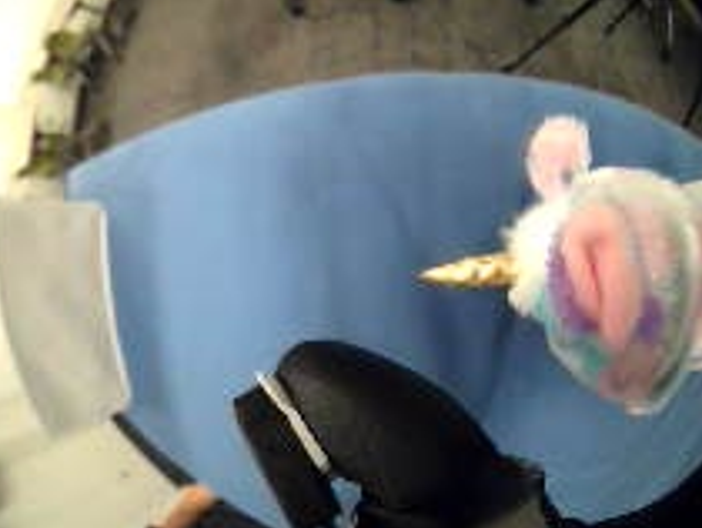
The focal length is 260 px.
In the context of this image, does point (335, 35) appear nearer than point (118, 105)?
Yes

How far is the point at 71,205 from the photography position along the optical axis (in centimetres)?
18.4

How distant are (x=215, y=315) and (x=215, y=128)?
0.16m

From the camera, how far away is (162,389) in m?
0.25

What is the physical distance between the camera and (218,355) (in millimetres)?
202

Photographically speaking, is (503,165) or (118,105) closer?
(503,165)

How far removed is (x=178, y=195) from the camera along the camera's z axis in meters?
0.19

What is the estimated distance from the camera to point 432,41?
2.147 feet

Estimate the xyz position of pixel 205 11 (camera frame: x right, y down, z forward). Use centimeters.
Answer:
(-71.0, -142.0, 84.8)

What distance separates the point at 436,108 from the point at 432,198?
0.164 ft

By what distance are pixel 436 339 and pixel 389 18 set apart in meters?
1.02

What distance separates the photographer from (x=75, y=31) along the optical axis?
0.65 m

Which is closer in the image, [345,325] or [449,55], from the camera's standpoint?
[345,325]

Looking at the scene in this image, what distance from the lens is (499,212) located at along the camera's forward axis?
128 millimetres

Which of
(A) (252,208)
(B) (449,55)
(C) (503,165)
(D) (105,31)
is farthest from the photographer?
(D) (105,31)

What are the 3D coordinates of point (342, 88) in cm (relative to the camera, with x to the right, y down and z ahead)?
(0.1, -10.7, 13.9)

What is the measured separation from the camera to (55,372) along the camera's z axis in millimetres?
183

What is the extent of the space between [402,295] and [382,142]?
0.282ft

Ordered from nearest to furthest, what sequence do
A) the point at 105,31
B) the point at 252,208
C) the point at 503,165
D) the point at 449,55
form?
the point at 503,165
the point at 252,208
the point at 449,55
the point at 105,31

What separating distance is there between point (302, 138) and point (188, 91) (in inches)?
54.01

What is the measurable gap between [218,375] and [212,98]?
48.77 inches

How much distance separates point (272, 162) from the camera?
15.9 cm

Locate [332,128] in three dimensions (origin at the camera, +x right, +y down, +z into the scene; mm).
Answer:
(-8, -82, 145)
